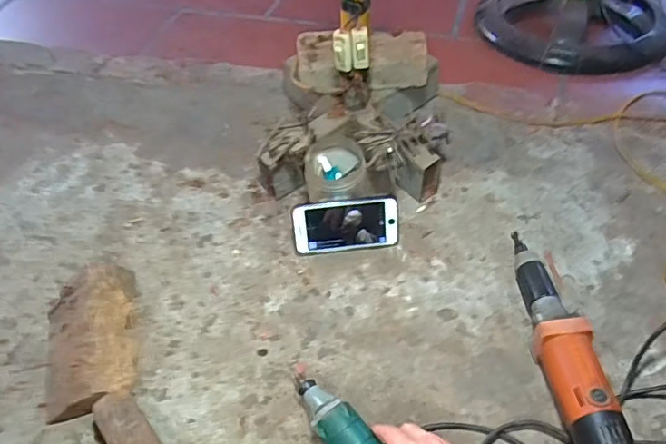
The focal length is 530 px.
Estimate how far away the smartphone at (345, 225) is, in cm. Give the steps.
Edge pixels: (292, 231), (400, 220)
Physical span across the line of sight ~ 16.4 cm
Span in pixels = sqrt((400 - 292)**2 + (231 - 220)**2) = 109 px
Distance from the camera = focal length * physical span / span in pixels = 530 * 16.4 / 109 = 79.7 cm
